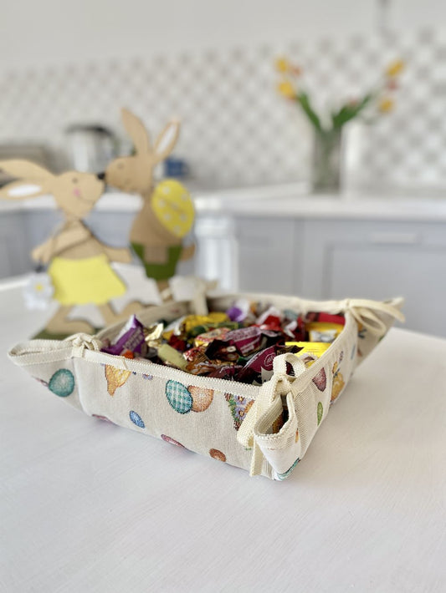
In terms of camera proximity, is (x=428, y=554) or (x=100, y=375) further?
(x=100, y=375)

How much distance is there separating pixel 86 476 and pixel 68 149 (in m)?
2.73

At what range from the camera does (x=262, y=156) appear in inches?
97.9

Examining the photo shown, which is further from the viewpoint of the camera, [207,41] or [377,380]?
[207,41]

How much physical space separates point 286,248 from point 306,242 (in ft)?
0.28

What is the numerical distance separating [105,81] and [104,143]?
0.50 m

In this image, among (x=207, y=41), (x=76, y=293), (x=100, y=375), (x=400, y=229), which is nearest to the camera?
(x=100, y=375)

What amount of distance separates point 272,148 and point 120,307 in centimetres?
171

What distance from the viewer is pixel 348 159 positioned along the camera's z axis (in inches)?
92.7

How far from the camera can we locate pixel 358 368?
69 centimetres

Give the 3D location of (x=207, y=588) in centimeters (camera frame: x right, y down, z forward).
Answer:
(-1, 22, 34)

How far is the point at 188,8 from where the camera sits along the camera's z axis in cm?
239

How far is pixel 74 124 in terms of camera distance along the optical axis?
2768 mm

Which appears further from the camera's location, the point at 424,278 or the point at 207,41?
the point at 207,41

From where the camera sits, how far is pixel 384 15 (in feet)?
6.82

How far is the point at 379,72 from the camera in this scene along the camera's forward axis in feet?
7.26

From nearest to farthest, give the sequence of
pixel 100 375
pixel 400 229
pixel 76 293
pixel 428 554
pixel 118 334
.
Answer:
1. pixel 428 554
2. pixel 100 375
3. pixel 118 334
4. pixel 76 293
5. pixel 400 229

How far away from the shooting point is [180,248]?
90 cm

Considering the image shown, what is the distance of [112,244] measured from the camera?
84cm

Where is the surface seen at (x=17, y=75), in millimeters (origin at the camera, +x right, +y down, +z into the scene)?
(-1271, -1373, 2865)

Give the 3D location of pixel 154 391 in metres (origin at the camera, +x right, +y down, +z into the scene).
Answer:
(-0.07, 0.10, 0.48)

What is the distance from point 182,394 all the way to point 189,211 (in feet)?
1.65

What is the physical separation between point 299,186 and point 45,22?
5.80 ft
